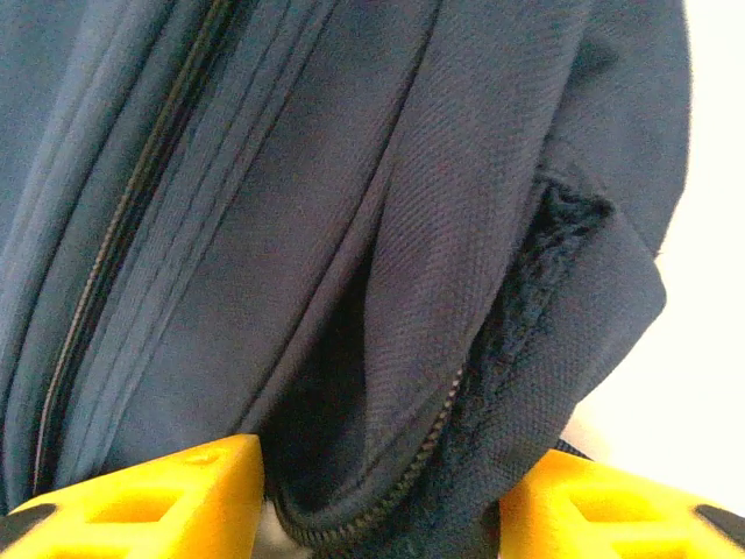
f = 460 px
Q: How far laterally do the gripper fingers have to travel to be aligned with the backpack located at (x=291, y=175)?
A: 1.5cm to the left
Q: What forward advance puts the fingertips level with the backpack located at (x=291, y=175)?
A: 0.9cm
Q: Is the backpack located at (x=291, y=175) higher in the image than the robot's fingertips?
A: yes
